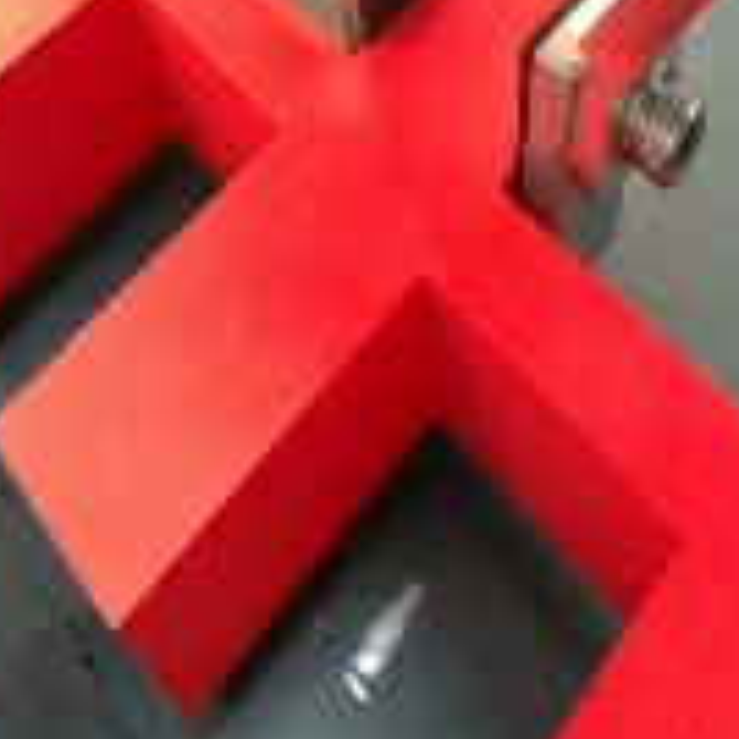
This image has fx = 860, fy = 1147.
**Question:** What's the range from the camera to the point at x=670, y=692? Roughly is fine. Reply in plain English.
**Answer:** The depth of the point at x=670, y=692 is 4 inches.

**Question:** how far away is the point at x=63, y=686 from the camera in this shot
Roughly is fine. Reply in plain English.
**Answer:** The distance from the camera to the point at x=63, y=686 comes out to 5 inches.

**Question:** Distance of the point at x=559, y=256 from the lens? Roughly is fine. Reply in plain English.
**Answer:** The scene depth at the point at x=559, y=256 is 5 inches.

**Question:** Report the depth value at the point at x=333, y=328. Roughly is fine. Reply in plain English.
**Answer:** Measured from the camera, the point at x=333, y=328 is 5 inches away.

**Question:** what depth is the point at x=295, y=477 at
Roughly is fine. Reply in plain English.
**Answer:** The range from the camera to the point at x=295, y=477 is 5 inches.

